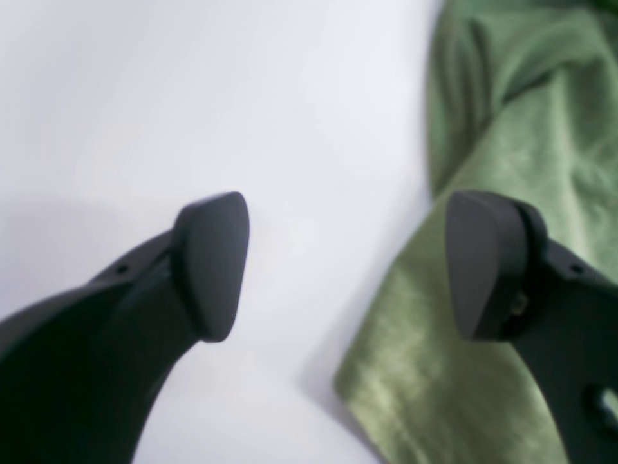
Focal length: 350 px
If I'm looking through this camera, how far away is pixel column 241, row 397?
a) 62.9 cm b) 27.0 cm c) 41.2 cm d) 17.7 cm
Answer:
d
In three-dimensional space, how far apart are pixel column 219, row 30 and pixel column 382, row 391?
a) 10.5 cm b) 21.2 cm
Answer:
b
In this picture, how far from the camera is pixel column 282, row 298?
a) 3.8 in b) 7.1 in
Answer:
b
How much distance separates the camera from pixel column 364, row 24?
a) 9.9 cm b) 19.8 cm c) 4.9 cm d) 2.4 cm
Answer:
b
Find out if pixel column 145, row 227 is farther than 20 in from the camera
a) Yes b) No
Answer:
b
